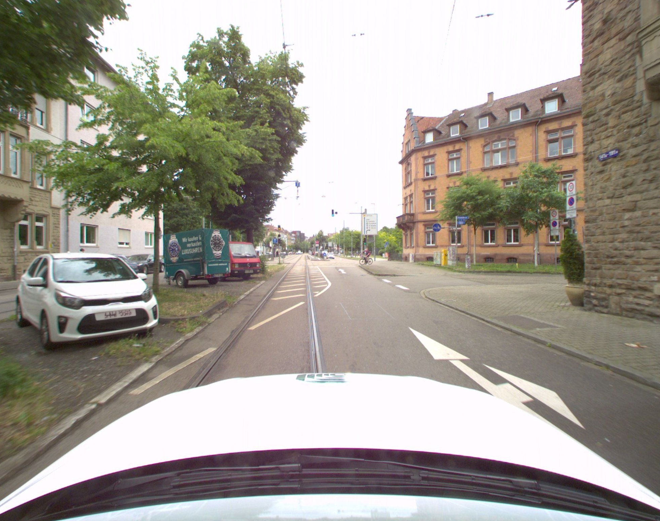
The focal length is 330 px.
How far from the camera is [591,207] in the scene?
7.63 meters

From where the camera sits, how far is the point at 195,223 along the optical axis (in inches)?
2269

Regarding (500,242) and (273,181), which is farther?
(500,242)

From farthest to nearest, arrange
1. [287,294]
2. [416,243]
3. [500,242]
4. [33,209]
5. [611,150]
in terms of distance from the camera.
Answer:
[416,243] > [500,242] > [33,209] > [287,294] > [611,150]

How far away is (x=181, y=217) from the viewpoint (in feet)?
173

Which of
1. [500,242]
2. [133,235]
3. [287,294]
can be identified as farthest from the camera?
[500,242]

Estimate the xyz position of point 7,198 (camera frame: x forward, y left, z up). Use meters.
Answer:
(15.28, 15.77, 2.99)

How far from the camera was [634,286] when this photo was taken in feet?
22.1

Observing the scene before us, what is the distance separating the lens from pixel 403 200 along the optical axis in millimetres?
41400

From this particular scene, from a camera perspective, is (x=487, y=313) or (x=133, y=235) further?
(x=133, y=235)

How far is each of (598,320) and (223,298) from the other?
28.6 feet

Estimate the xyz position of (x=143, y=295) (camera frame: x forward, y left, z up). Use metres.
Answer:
(5.68, 3.31, -0.60)

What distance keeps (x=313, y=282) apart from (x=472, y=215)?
13548 mm

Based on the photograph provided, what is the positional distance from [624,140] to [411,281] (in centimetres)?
1079

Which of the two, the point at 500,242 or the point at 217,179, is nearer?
the point at 217,179

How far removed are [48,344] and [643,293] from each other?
409 inches

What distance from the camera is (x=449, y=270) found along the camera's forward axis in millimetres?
22212

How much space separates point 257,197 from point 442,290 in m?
11.0

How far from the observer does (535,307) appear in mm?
8469

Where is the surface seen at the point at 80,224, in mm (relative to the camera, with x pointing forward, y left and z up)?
(21937, 17295, 2503)

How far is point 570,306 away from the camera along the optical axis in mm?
8286

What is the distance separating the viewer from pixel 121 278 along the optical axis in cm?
527

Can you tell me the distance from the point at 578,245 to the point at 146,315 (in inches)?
382
